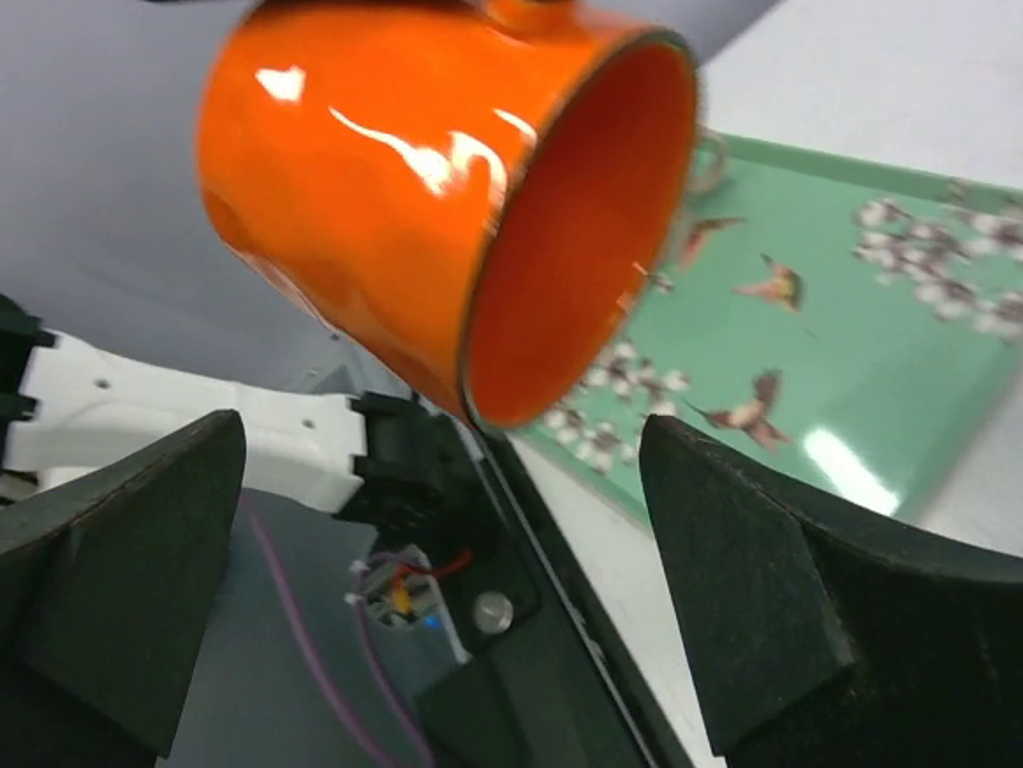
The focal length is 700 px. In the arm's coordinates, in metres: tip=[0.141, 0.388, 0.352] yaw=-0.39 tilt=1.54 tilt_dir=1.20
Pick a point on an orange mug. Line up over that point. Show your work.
Orange mug: at (449, 173)
Spot straight below the gripper: (803, 700)
Gap right in the picture ≈ 0.034 m (measured in the arm's xy plane; from this camera angle, the point appears left of the landing spot)
Gap up in the picture ≈ 0.013 m
Picture right, in the arm's axes = (cos(yaw), sin(yaw)) = (cos(-0.39), sin(-0.39)) = (0.925, -0.380)
Picture up, in the arm's axes = (-sin(yaw), cos(yaw)) = (0.380, 0.925)
Move = gap right · picture right + gap up · picture up = 0.034 · (0.925, -0.380) + 0.013 · (0.380, 0.925) = (0.036, -0.001) m
Goal = tip + move = (0.141, 0.388) + (0.036, -0.001) = (0.177, 0.387) m
Length of the move = √(0.036² + (-0.001)²) = 0.036 m
Lined up already (within 0.02 m)? 0.036 ≥ 0.02, so no
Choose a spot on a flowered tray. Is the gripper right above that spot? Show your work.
Flowered tray: at (830, 323)
Spot straight below the gripper: (803, 700)
Gap right in the picture ≈ 0.084 m
Gap up in the picture ≈ 0.221 m
Picture right, in the arm's axes = (cos(yaw), sin(yaw)) = (cos(-0.39), sin(-0.39)) = (0.925, -0.380)
Picture up, in the arm's axes = (-sin(yaw), cos(yaw)) = (0.380, 0.925)
Move = gap right · picture right + gap up · picture up = 0.084 · (0.925, -0.380) + 0.221 · (0.380, 0.925) = (0.162, 0.173) m
Goal = tip + move = (0.141, 0.388) + (0.162, 0.173) = (0.303, 0.561) m
Length of the move = √(0.162² + 0.173²) = 0.237 m
Lined up (within 0.02 m)? 0.237 ≥ 0.02, so no
